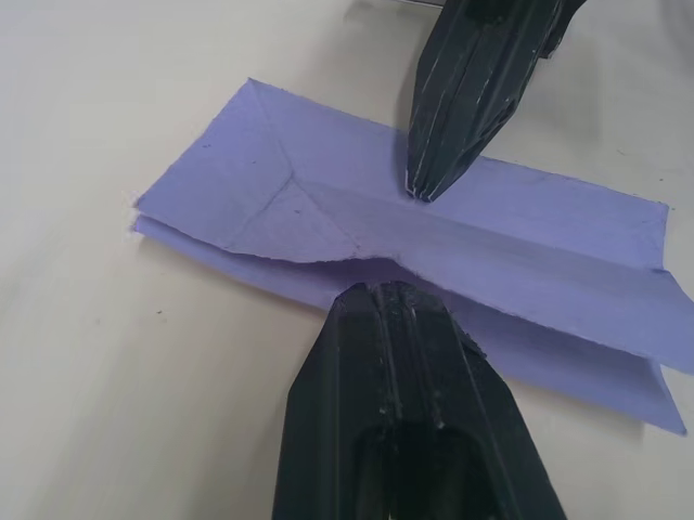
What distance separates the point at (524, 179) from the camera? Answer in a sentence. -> It's roughly 0.131 m from the lens.
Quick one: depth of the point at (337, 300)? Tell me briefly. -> About 0.081 m from the camera.
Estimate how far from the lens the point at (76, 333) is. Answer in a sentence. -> I'd say 0.099 m.
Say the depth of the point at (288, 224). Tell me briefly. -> 0.111 m.
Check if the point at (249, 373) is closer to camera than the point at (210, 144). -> yes
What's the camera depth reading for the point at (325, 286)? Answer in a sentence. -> I'd estimate 0.102 m.
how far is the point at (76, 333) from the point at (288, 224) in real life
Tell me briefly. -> Looks like 0.056 m.
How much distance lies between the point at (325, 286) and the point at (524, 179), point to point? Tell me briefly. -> Roughly 0.073 m.
